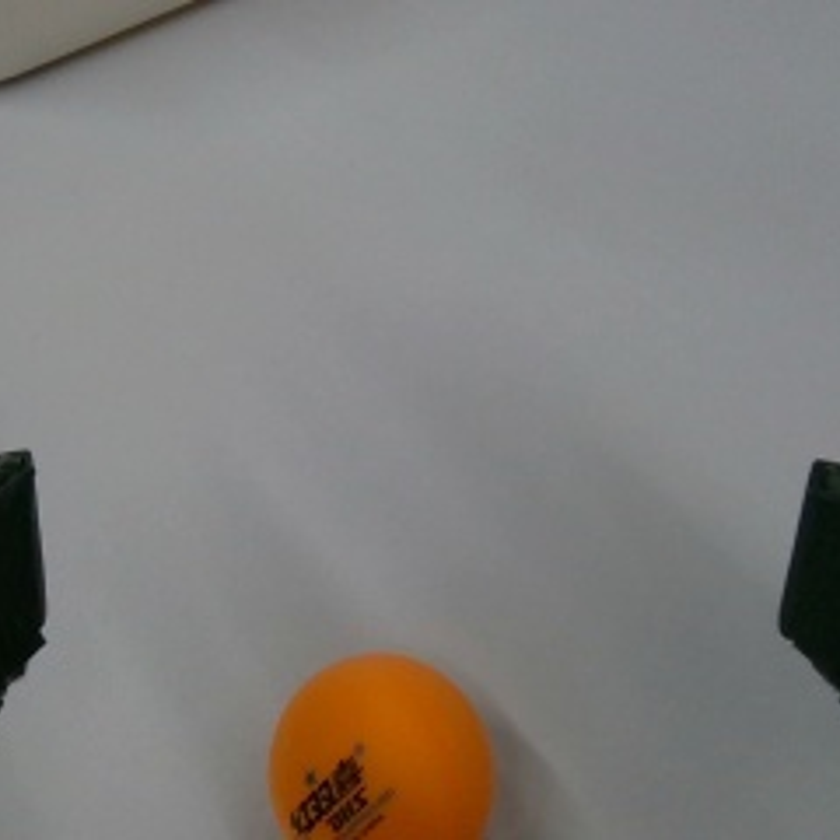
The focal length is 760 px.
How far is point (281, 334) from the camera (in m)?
0.230
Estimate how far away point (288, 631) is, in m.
0.175
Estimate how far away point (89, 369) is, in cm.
22.9
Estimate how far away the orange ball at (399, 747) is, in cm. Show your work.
Actual span ≈ 3.7 cm
Opposite edges: (274, 747), (488, 747)
Span in pixels = 488 - 274 = 214 px
Depth = focal length × actual span / span in pixels = 760 × 3.7 / 214 = 13.1 cm
